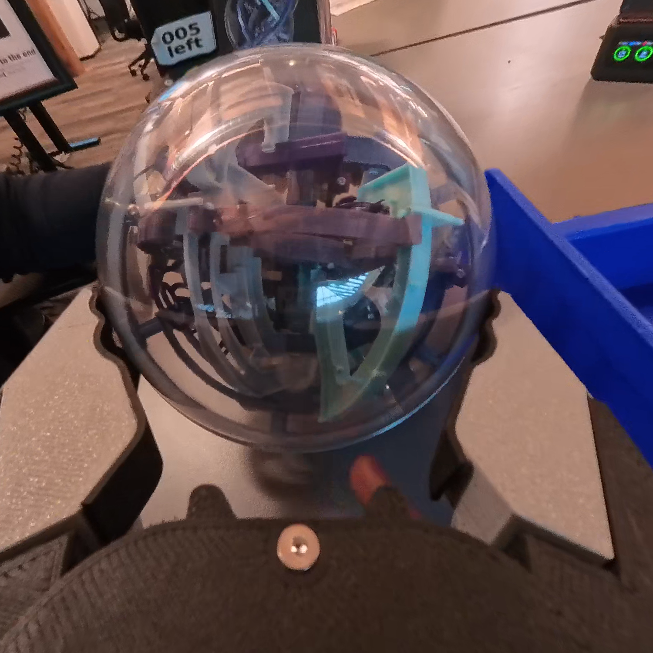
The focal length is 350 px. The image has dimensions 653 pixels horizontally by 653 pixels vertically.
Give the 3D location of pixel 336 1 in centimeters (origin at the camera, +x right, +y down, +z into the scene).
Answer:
(2.2, -82.9, 83.9)

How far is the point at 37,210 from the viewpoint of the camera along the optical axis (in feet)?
1.056

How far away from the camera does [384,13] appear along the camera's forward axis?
2.347 feet

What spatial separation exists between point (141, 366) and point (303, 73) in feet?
0.353

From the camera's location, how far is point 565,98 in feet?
1.280

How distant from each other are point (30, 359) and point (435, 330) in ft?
0.364

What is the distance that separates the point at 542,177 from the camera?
312 millimetres

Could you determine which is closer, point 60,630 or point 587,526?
point 60,630

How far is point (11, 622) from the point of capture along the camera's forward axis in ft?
0.147

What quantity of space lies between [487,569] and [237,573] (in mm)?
34

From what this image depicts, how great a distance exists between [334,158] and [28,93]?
0.748 meters

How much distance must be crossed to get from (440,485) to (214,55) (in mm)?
278

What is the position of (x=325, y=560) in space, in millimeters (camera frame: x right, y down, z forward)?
(-1, 32, 51)

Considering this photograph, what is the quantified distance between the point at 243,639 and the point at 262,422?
70 mm

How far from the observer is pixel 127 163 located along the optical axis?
0.337ft

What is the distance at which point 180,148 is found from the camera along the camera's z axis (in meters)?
0.101

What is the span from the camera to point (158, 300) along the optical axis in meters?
0.103

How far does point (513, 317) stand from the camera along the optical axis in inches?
4.37

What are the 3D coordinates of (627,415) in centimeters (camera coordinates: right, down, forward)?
(9.3, 2.7, 12.0)
